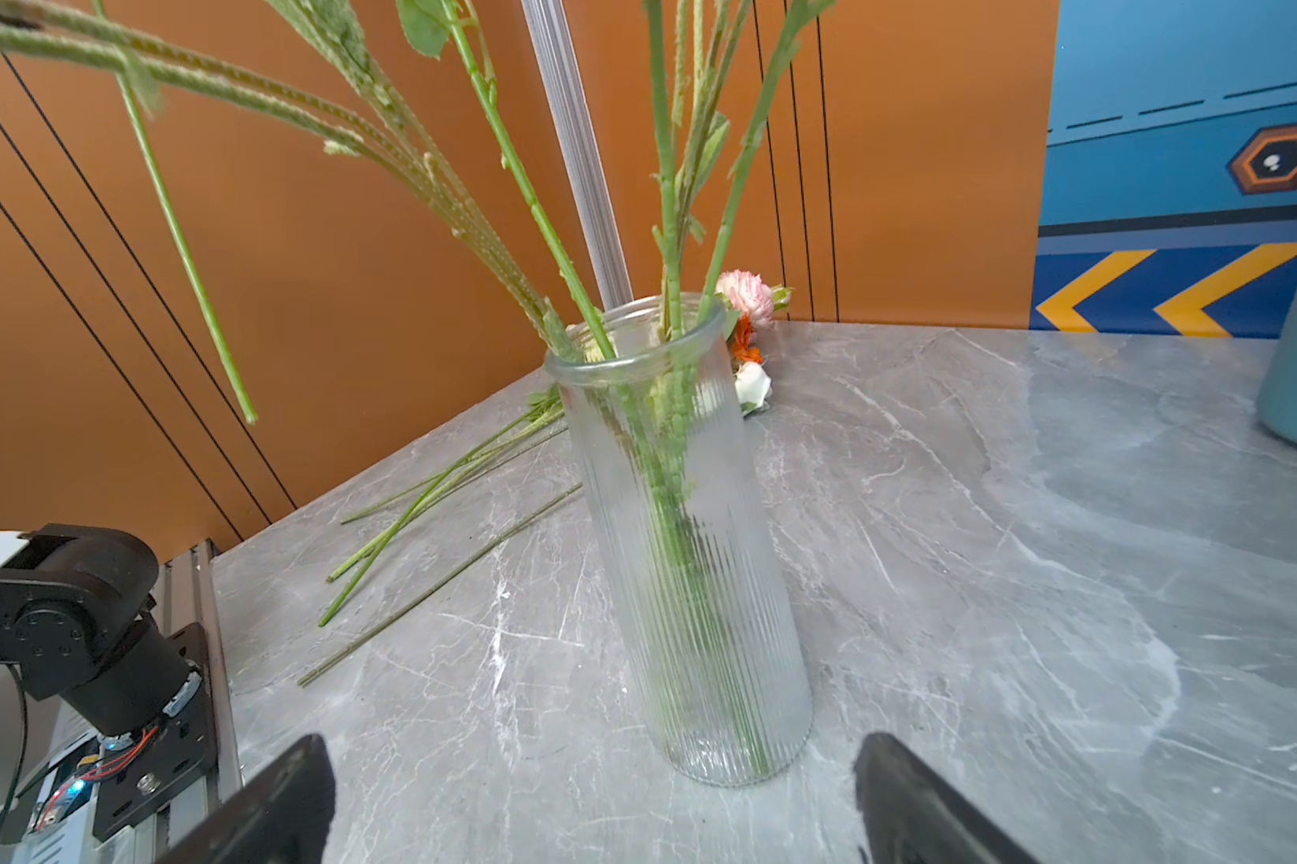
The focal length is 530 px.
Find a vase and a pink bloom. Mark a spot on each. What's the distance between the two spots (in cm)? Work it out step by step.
Vase: pixel (650, 404), depth ≈ 17.7 cm
Pink bloom: pixel (750, 297), depth ≈ 53.7 cm
Offset in the image plane ≈ 19.5 cm
Depth offset = 53.7 - 17.7 = 36.0 cm
Straight-line distance = sqrt(offset in the image plane^2 + depth offset^2) = sqrt(19.5^2 + 36.0^2) = 40.9 cm
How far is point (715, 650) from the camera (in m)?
0.218
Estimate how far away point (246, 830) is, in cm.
7.3
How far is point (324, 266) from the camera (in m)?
0.700
